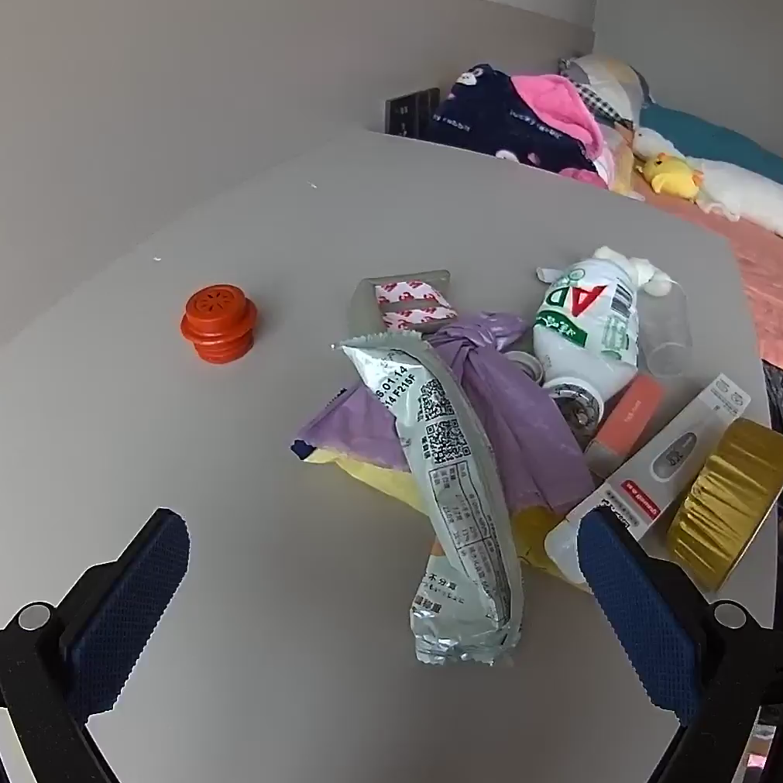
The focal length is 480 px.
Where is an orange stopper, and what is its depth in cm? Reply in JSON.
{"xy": [218, 323], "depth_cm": 23.9}
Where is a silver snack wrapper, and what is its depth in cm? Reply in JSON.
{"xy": [468, 602], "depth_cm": 14.1}
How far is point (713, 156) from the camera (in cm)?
132.2
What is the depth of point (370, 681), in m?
0.150
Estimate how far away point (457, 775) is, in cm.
12.5
